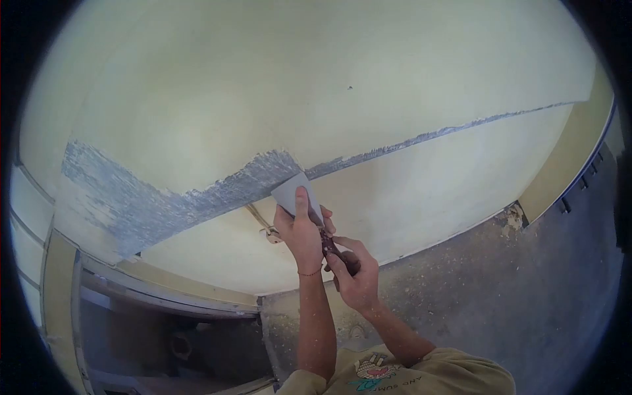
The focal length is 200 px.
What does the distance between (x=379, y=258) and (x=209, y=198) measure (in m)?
1.07

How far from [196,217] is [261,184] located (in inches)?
6.62

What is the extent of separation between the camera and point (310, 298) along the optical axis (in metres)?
0.29

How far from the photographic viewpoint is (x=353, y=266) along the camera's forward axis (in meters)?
0.32

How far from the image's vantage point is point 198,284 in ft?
2.99

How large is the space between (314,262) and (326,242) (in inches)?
1.66

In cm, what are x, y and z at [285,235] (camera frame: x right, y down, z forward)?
(-5.3, 5.2, 29.4)

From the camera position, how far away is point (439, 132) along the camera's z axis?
285 millimetres

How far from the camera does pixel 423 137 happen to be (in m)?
0.29

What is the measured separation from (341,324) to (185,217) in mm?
1346

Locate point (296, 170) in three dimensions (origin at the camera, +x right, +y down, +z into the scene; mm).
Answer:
(-38, -46, 305)

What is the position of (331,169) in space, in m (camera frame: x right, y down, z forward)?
(0.015, -0.050, 0.317)

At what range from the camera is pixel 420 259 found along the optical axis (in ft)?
4.31

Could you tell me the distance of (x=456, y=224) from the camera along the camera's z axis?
3.450 ft

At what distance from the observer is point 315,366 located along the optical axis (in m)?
0.28

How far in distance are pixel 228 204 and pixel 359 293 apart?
267 mm

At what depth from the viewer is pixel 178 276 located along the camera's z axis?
79.0 centimetres
